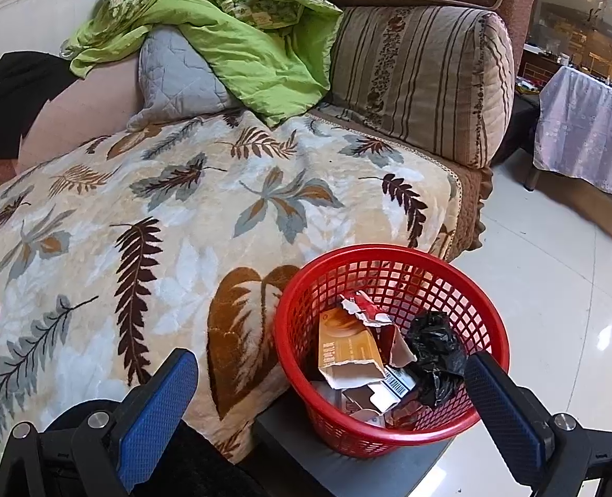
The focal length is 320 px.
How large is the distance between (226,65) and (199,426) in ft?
2.47

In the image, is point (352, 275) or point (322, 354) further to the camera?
point (352, 275)

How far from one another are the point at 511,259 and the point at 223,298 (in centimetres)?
110.1

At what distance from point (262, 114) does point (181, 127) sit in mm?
187

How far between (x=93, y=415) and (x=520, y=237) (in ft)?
4.67

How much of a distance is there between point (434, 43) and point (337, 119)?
0.29m

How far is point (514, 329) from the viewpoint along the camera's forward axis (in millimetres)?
771

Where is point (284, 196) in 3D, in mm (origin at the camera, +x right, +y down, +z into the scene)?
(-29, -68, 416)

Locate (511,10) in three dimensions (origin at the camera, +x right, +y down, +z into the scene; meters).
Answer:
(0.409, -0.505, 0.423)

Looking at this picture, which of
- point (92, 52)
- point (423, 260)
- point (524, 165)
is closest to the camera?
point (423, 260)

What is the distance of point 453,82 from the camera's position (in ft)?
1.64

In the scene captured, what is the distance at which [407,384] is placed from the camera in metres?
0.27

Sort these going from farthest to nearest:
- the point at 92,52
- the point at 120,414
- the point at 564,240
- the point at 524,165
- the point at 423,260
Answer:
the point at 524,165
the point at 564,240
the point at 92,52
the point at 423,260
the point at 120,414

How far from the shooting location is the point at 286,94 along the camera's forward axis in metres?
0.71

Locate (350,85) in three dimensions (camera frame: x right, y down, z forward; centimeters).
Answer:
(10.3, -40.4, 71.4)

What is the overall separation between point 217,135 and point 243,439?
53.8 cm

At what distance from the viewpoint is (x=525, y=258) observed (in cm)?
101.9

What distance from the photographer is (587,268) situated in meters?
0.98

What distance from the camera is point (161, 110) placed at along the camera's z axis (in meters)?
0.64

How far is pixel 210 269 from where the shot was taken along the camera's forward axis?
311mm

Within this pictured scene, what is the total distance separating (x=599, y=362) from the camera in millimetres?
641

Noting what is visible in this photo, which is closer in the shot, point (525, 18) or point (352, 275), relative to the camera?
point (352, 275)

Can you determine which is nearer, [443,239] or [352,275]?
[352,275]
